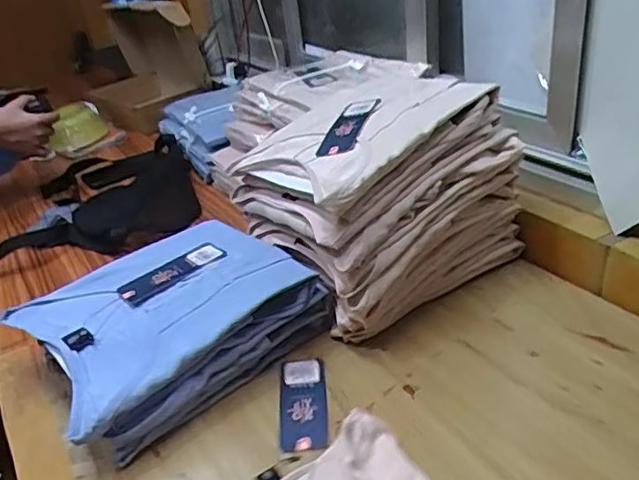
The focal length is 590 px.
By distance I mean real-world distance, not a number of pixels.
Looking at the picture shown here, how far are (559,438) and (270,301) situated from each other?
29.3 centimetres

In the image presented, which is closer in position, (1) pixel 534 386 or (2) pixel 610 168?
(1) pixel 534 386

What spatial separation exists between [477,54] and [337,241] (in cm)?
44.5

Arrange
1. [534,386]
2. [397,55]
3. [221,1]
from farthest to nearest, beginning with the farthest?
[221,1], [397,55], [534,386]

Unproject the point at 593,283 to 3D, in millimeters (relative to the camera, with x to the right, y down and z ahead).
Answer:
(320, 51, 686)

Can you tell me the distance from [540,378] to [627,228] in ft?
0.685

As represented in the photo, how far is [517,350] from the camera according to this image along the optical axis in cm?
61.1

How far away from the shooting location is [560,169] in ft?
2.383

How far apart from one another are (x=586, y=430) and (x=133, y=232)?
0.666 m

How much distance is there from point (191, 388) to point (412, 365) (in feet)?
0.734

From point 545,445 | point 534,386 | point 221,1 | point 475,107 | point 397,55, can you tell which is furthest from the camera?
point 221,1

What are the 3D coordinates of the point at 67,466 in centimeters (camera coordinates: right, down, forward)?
(-22.9, 20.6, 53.3)

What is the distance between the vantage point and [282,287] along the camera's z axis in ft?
1.980

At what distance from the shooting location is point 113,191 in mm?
1083

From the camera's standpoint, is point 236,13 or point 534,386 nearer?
point 534,386

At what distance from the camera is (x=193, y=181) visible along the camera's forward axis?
3.617 ft

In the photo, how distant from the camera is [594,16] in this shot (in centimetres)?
65.0

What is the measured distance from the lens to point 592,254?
0.673 metres

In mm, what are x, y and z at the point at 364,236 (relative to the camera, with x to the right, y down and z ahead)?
(45, -4, 584)

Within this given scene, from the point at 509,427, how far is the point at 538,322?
0.155 meters

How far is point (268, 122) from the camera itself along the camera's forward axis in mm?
960

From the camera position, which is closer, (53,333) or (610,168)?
(53,333)

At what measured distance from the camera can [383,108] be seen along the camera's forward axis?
2.250ft
